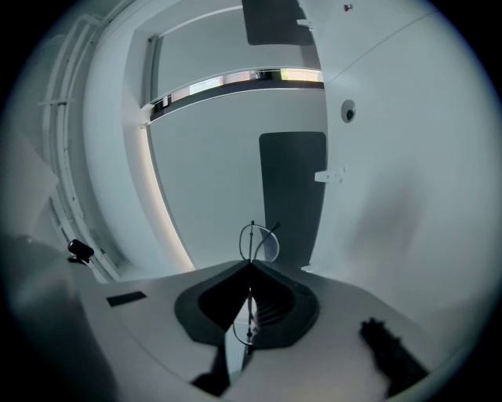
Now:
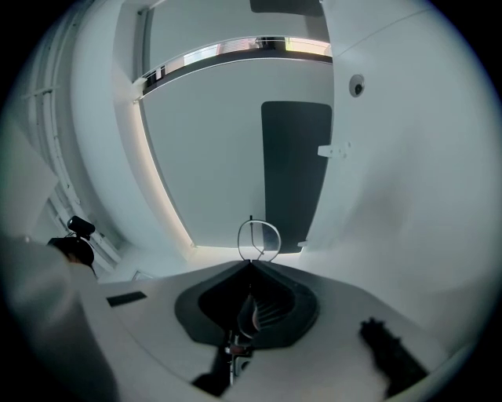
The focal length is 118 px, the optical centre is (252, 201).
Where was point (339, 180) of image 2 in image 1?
[337, 205]
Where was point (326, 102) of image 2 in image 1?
[321, 130]
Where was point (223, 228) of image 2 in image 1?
[225, 252]
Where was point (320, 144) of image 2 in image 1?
[316, 171]
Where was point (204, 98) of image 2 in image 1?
[207, 128]
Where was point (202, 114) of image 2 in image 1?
[205, 143]
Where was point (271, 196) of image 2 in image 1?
[271, 222]
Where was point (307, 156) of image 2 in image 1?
[305, 183]
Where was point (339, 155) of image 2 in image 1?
[335, 179]
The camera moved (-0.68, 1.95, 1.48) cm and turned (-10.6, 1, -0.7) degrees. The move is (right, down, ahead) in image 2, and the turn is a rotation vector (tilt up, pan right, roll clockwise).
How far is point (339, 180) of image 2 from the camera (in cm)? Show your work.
Match in image 1: (337, 205)
Lens distortion: too large to triangulate
Depth by eye: about 35.6 cm
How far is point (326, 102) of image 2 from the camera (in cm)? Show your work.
Match in image 1: (321, 130)
Lens distortion: too large to triangulate
Depth by eye: about 29.5 cm
